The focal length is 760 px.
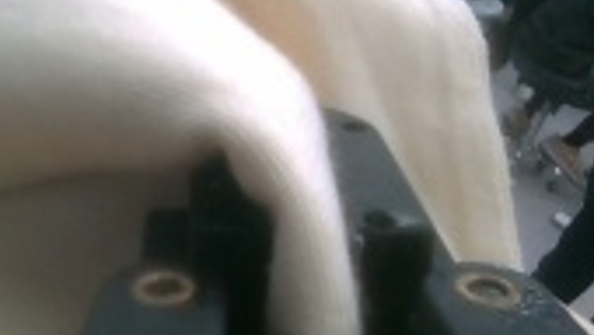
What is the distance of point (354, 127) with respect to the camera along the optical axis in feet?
0.337

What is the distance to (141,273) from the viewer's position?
7.5 centimetres

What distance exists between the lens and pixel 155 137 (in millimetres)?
84

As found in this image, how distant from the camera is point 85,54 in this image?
0.084 m

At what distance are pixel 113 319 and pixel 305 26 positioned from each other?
0.206 ft

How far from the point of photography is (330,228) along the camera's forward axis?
0.081 m

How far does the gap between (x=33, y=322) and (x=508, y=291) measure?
56mm

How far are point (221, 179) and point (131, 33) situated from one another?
20 millimetres

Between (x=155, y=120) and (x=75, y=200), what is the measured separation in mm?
18

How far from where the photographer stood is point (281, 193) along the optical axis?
0.264 ft

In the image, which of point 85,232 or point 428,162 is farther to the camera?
point 428,162

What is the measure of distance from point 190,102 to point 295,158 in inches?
0.51

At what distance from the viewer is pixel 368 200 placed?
8.6cm

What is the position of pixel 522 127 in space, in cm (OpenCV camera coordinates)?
(97.0, -17.9, 346.3)

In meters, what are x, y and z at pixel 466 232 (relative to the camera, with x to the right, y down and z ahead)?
(0.028, 0.011, 0.133)

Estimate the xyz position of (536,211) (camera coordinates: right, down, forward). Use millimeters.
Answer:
(915, 167, 3091)

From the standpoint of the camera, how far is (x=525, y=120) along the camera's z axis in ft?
11.375

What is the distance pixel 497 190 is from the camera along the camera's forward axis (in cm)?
13.7

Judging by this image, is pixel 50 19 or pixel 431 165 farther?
pixel 431 165

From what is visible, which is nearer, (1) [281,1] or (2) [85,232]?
(2) [85,232]
